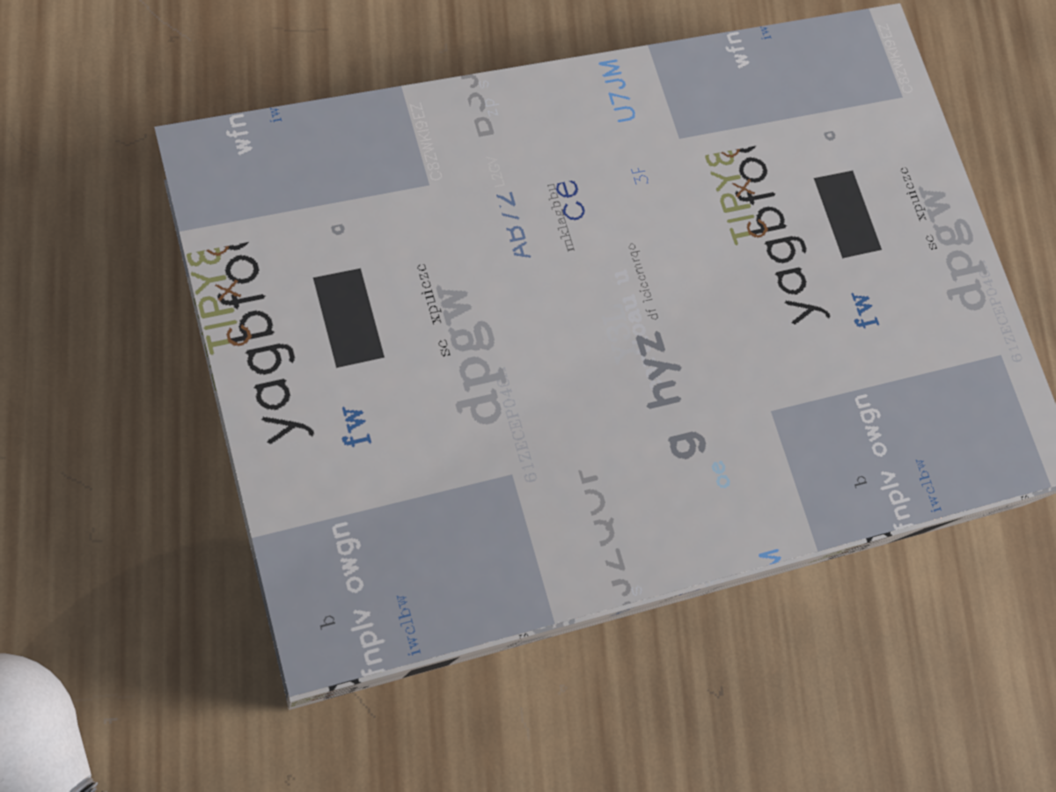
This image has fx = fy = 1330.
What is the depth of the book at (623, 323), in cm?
33.8
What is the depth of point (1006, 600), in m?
0.35
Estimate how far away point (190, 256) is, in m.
0.31
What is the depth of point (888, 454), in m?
0.33
